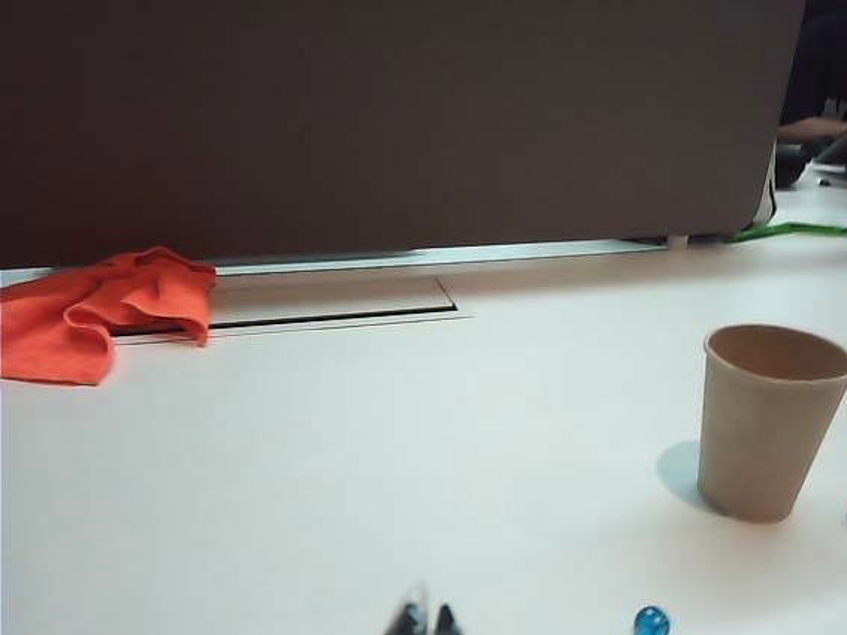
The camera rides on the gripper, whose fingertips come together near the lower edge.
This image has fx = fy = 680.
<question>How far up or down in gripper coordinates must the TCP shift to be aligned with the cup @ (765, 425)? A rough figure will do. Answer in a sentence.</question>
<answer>Move 11 cm down.</answer>
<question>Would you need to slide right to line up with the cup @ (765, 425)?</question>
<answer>Yes</answer>
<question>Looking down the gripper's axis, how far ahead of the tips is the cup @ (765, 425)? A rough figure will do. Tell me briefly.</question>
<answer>22 cm along the approach axis.</answer>
